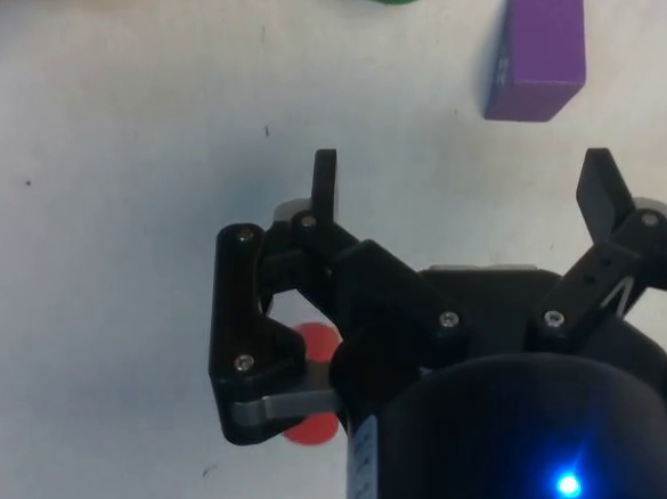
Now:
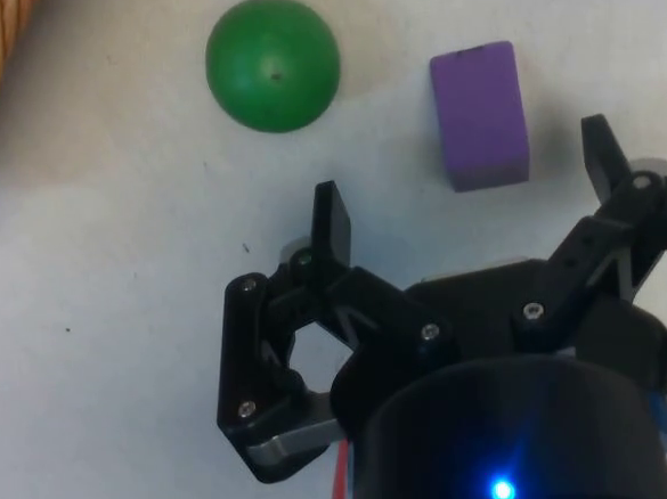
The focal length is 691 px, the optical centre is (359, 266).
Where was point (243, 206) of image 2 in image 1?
[283, 86]
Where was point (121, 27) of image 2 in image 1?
out of view
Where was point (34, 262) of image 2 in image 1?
[25, 95]
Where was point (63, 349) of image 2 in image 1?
[13, 206]
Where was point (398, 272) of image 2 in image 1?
[403, 190]
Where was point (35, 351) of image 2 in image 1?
out of view
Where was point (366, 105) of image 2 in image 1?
[440, 12]
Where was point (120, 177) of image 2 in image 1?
[167, 21]
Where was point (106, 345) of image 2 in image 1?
[67, 211]
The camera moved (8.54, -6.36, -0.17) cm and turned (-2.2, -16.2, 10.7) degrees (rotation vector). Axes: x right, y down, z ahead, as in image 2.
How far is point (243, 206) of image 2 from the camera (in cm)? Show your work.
In image 1: (283, 86)
Lens distortion: small
Corrected for the turn = (283, 86) rotated by (2.2, 16.2, -10.7) degrees = (444, 56)
Disparity in x = 444 − 243 = 201 px
Pixels from centre = 444 − 359 = 85 px
Depth = (focal length × move right − pixels from centre × move ahead) / disparity = (691 × 8.54 − 85 × (-0.17)) / 201 = (5901.14 − (-14.45)) / 201 = 5915.59 / 201 = 29.4 cm
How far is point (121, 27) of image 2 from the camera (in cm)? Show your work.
In image 1: out of view, so can't triangulate
Depth ≈ 25.0 cm
